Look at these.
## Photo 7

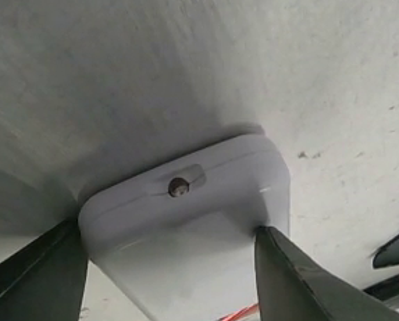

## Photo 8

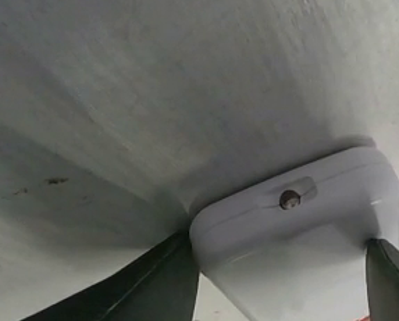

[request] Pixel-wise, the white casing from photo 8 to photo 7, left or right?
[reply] Left.
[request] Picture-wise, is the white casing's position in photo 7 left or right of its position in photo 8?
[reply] Left.
